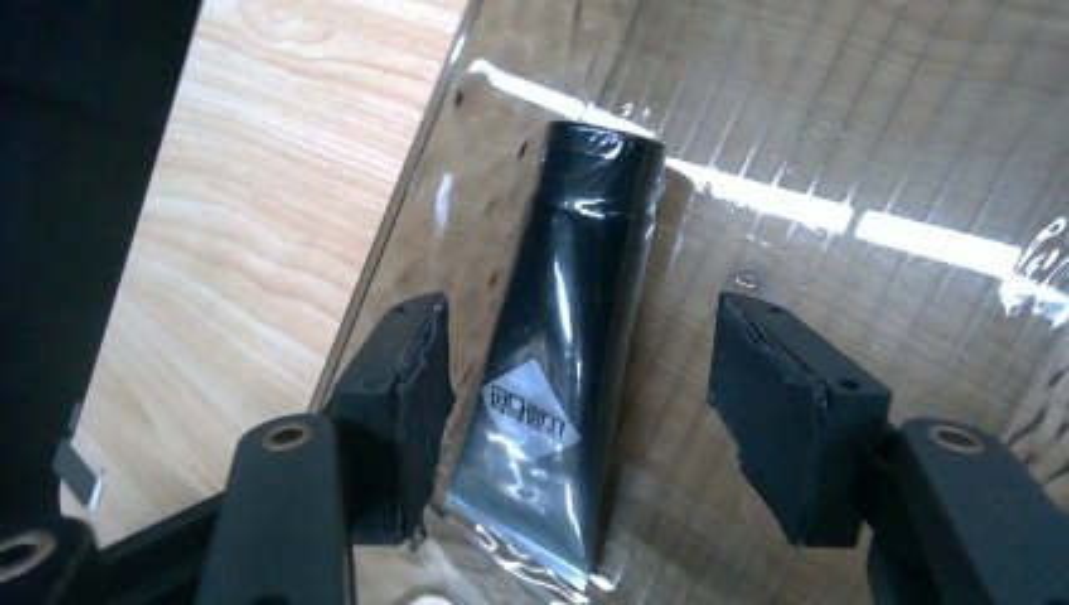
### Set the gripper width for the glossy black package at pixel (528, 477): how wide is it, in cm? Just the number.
4.3

